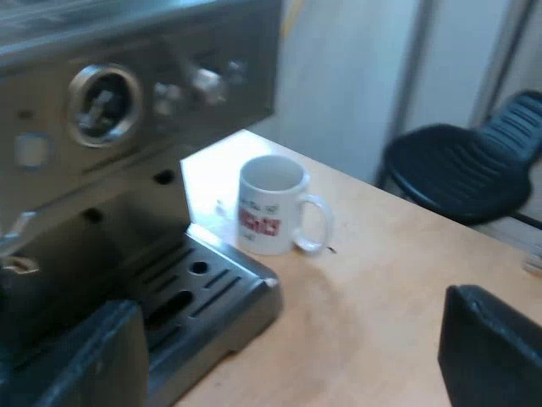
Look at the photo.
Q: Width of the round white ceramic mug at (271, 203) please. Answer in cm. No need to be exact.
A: It's about 10cm across.
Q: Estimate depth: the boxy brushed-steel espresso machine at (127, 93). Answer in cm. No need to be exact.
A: 28cm or so.
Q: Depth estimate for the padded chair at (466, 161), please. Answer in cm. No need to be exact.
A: Roughly 115cm from the viewpoint.
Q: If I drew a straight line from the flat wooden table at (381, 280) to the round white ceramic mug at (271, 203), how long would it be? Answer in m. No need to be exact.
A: Estimated: 0.16m.
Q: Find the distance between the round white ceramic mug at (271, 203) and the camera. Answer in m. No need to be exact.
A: 0.55m or so.
